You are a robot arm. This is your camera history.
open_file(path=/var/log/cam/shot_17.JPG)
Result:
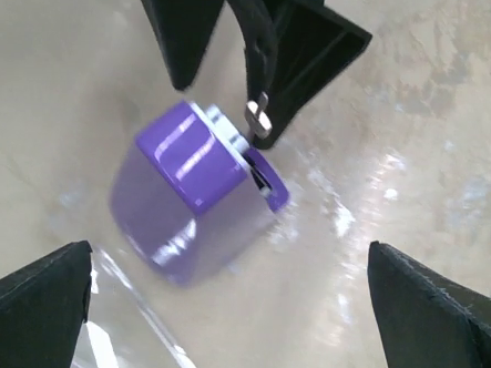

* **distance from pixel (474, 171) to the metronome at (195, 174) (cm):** 32
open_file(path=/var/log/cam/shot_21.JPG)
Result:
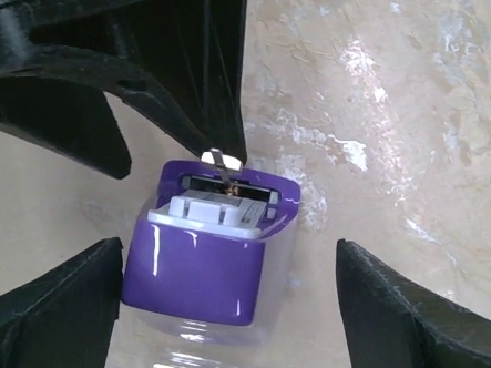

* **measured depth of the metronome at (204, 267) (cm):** 13
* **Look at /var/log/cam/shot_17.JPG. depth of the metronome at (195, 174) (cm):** 17
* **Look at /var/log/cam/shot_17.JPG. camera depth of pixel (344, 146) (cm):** 40
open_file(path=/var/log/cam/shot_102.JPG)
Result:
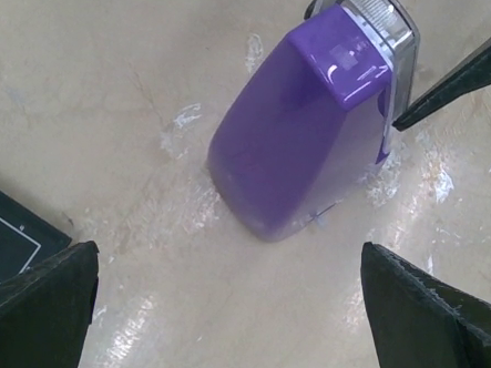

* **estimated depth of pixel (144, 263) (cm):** 36
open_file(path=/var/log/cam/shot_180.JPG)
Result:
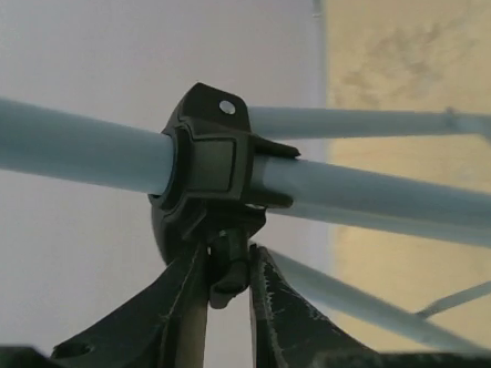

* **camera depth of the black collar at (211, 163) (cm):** 13
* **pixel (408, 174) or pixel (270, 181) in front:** pixel (270, 181)
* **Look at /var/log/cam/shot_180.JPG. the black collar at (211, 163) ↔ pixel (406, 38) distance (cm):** 45
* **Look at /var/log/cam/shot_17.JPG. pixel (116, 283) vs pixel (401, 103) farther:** pixel (401, 103)
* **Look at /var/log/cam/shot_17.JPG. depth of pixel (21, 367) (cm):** 10
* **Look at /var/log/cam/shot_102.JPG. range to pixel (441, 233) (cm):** 38
